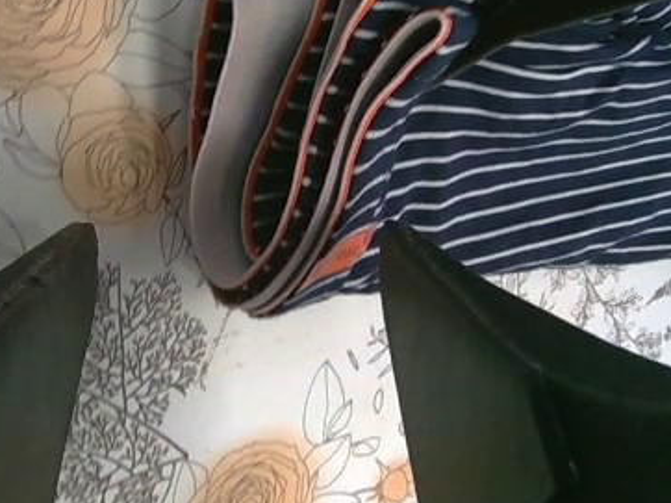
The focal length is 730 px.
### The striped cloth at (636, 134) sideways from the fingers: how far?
12.9 cm right

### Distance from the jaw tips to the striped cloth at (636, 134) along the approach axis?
about 7.4 cm

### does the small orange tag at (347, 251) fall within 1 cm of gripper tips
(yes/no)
no

